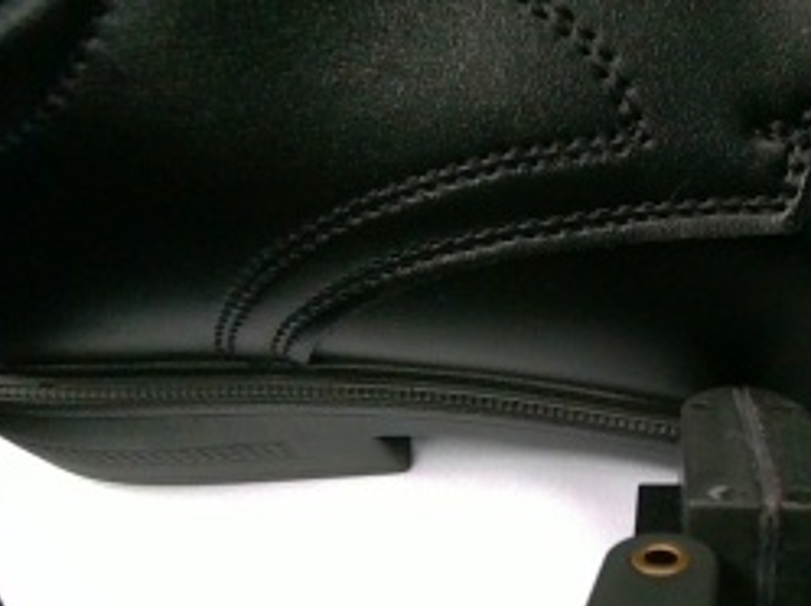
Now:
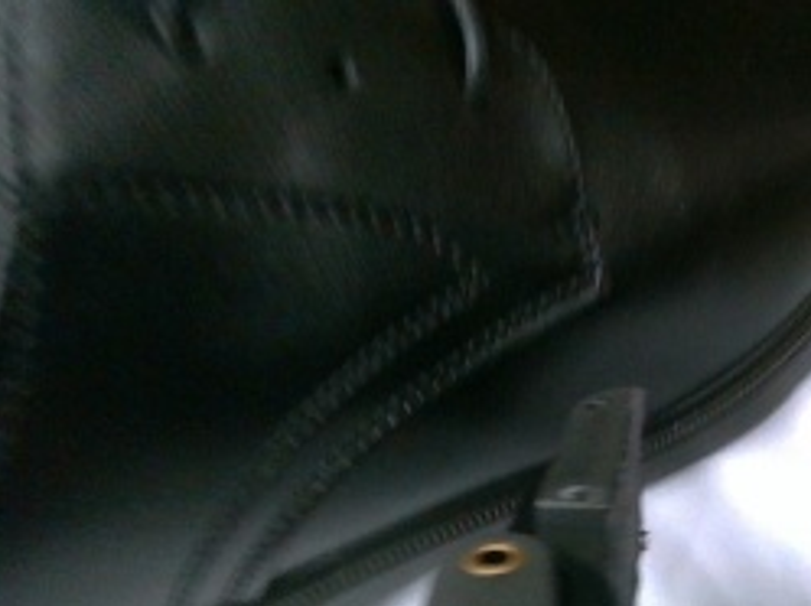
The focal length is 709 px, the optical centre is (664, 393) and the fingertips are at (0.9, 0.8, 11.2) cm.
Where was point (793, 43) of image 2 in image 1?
out of view
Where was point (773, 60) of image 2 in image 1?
out of view
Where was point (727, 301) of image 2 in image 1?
out of view
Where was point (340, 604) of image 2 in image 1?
[378, 50]
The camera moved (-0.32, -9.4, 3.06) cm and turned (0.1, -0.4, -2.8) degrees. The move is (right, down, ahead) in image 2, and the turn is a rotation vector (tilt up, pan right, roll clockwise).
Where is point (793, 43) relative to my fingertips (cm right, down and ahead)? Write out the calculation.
In image 1: out of view, so can't triangulate
Depth by eye ≈ 14.4 cm
Right of the camera = (x − centre x) × depth / focal length = (793 − 664) × 14.4 / 709 = 2.6 cm
Down from the camera = (y − centre y) × depth / focal length = (43 − 393) × 14.4 / 709 = -7.1 cm
Offset = (right, down, depth) − fingertips = (2.6, -7.1, 14.4) − (0.9, 0.8, 11.2) = (1.7, -7.9, 3.2) cm
If I closed now, would that point be between the fingertips? no
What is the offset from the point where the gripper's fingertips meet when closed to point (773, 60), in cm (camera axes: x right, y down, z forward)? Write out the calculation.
In image 1: out of view, so can't triangulate
Depth by eye ≈ 14.0 cm
Right of the camera = (x − centre x) × depth / focal length = (773 − 664) × 14.0 / 709 = 2.2 cm
Down from the camera = (y − centre y) × depth / focal length = (60 − 393) × 14.0 / 709 = -6.6 cm
Offset = (right, down, depth) − fingertips = (2.2, -6.6, 14.0) − (0.9, 0.8, 11.2) = (1.3, -7.4, 2.8) cm
If I closed now, would that point be between the fingertips? no
